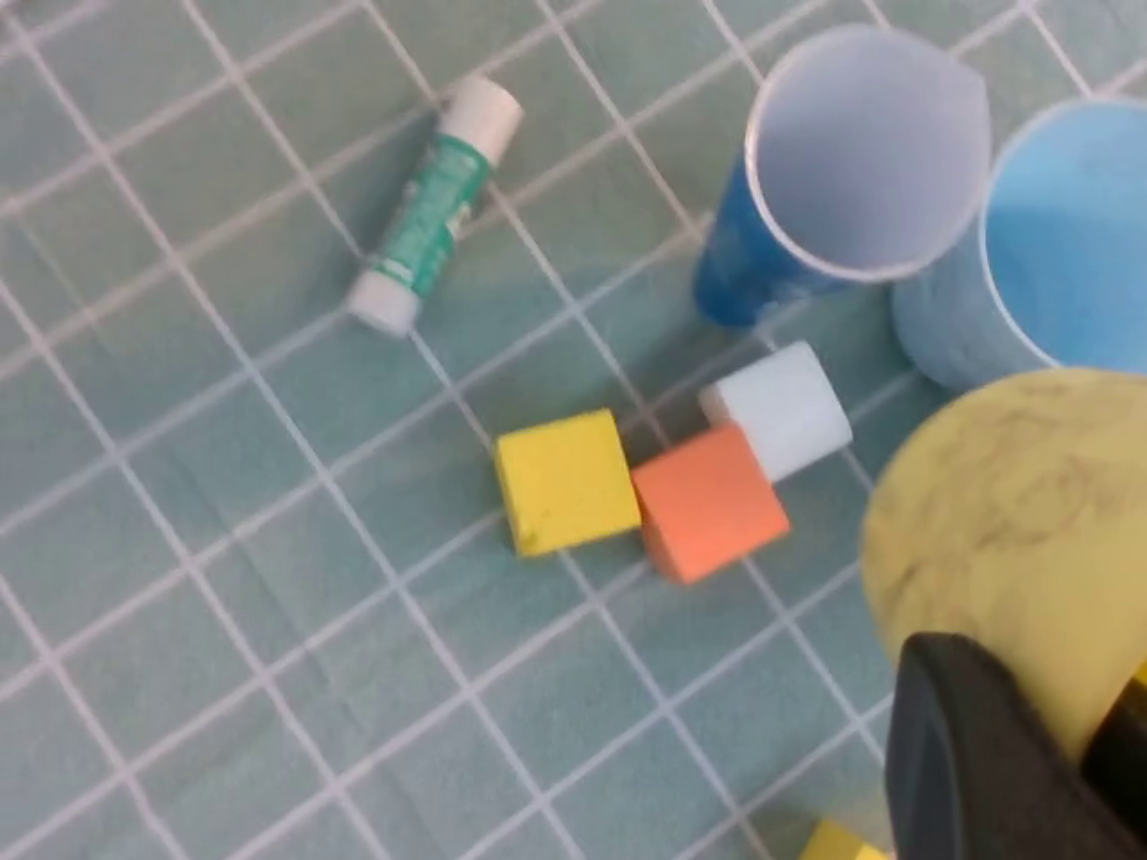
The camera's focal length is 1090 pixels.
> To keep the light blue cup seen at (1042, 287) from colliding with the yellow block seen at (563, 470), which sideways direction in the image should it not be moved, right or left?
left
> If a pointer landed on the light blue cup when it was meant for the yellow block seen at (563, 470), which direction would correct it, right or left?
left
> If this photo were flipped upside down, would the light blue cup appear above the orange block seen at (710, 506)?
no
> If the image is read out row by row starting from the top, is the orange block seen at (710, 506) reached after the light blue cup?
yes
